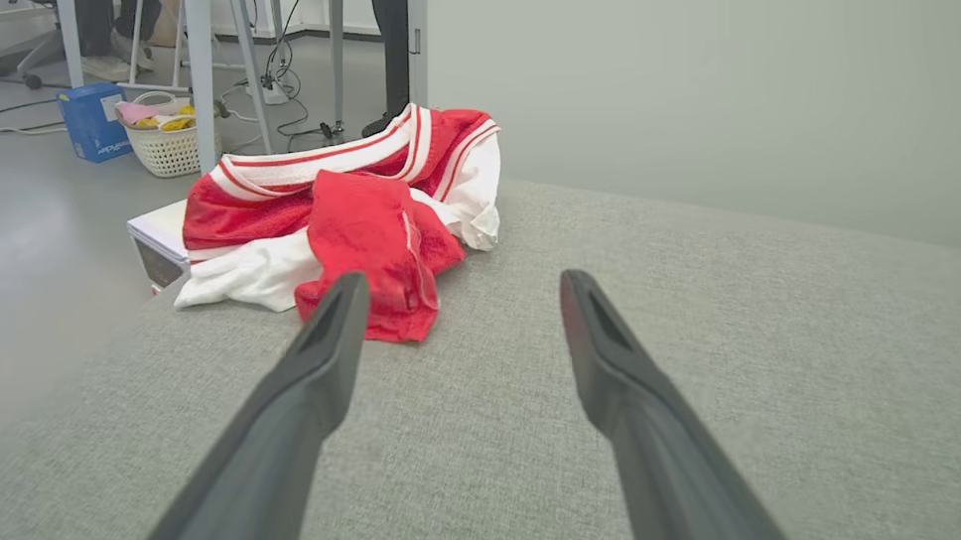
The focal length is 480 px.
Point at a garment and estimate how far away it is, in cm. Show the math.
Position in the image: (350, 211)
Opposite edges: (311, 247), (444, 270)
Apparent size = sqrt((444 - 311)^2 + (270 - 247)^2) = 135 px
Actual size ≈ 7.9 cm
Depth = focal length * actual size / apparent size = 480 * 7.9 / 135 = 28.1 cm
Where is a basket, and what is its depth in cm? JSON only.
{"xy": [172, 136], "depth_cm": 115.4}
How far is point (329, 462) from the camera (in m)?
0.212
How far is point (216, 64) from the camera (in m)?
2.117
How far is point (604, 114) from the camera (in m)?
0.616
